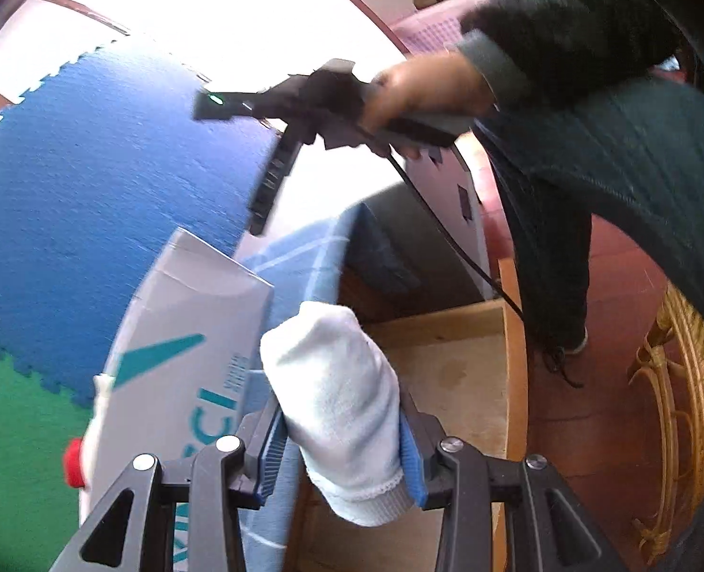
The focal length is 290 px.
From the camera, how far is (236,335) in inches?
8.38

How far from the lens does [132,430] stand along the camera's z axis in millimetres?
126

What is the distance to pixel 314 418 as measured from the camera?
8.5 cm

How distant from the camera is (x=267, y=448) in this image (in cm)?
7.2

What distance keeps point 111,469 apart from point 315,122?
0.275 m

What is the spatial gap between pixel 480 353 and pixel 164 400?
0.352 metres

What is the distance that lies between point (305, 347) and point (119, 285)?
1.925 feet

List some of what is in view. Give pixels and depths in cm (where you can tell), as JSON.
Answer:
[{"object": "open wooden drawer", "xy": [459, 381], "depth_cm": 34.8}, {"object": "wicker chair", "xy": [678, 410]}]

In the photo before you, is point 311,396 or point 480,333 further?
point 480,333

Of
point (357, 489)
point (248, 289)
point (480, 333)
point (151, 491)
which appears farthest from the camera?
point (480, 333)

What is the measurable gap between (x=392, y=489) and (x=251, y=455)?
0.170 feet

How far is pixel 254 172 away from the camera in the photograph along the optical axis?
2.594 feet

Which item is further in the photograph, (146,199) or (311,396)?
(146,199)

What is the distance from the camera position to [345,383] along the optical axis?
8.8 cm

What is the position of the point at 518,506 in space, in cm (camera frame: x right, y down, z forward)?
(4.8, 6.0, 5.4)

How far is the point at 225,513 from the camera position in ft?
0.145

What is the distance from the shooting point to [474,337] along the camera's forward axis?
367 mm

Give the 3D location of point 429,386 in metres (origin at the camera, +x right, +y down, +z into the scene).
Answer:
(0.107, 0.134, 0.370)
